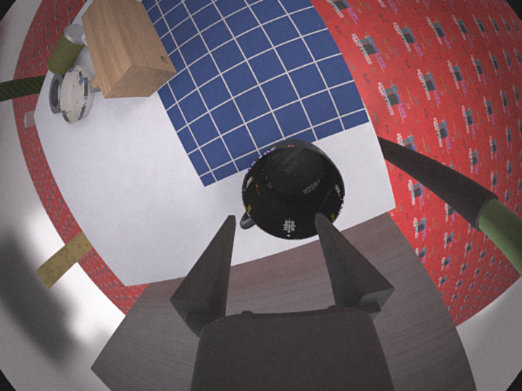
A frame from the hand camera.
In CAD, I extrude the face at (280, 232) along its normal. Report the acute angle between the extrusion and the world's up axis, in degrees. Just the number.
89
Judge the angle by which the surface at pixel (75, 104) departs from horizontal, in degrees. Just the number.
0
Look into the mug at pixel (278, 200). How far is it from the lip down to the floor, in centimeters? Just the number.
9.5
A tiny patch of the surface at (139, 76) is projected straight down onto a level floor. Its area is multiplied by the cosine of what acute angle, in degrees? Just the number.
90
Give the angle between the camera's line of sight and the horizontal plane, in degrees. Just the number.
64
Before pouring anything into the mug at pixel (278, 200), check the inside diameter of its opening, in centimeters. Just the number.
9.7
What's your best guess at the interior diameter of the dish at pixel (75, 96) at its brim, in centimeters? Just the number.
13.2
